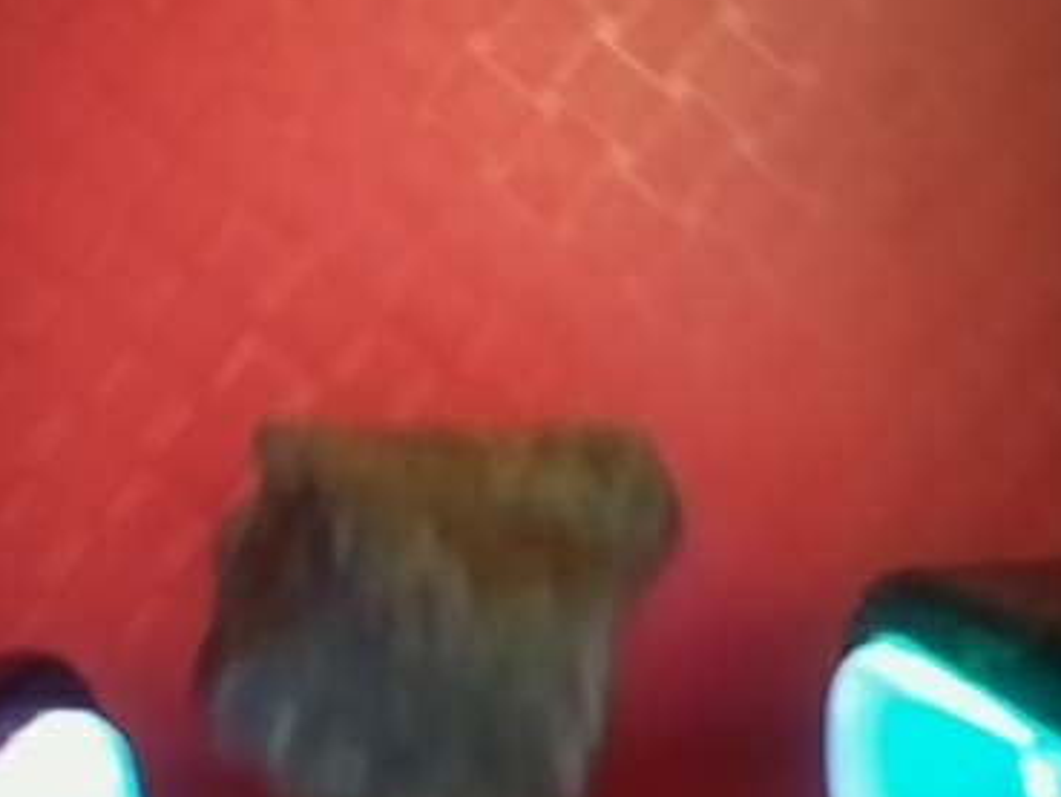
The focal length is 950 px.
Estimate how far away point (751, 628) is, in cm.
8.5
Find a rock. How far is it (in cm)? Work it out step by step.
Pixel: (444, 663)
Endpoints: (223, 543), (612, 675)
Span in the image = sqrt((612 - 223)^2 + (675 - 543)^2) = 411 px
Actual span: about 3.7 cm
Distance = focal length * actual span / span in the image = 950 * 3.7 / 411 = 8.6 cm
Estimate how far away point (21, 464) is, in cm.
8.8
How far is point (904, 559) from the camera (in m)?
0.084
